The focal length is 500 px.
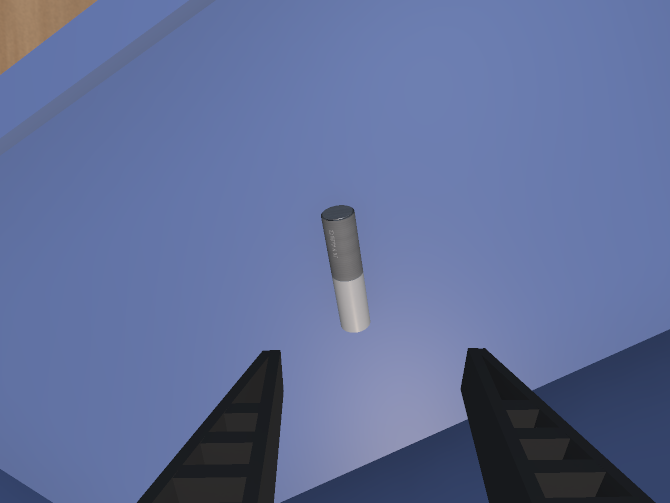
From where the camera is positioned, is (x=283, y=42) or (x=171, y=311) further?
(x=171, y=311)

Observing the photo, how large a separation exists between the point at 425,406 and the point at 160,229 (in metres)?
0.126

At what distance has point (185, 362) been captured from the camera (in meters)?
0.187

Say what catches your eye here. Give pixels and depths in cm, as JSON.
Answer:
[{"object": "bin", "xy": [455, 189], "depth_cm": 15.8}, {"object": "battery", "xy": [346, 267], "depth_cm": 15.7}]

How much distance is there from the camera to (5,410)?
0.636ft

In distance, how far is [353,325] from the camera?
169 millimetres

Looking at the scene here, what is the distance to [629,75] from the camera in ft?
0.468

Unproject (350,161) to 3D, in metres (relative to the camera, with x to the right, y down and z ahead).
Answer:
(0.005, -0.027, 0.151)

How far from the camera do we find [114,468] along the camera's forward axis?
214mm

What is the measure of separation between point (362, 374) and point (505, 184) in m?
0.090

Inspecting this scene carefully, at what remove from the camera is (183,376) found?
190mm

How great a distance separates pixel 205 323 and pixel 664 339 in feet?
0.568

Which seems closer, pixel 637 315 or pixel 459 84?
pixel 459 84

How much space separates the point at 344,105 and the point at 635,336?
0.145 metres

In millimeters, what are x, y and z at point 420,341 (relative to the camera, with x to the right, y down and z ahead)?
(32, 34, 188)

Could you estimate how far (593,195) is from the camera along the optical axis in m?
0.161

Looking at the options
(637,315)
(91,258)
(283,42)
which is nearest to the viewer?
(283,42)

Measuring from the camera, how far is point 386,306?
0.179 meters
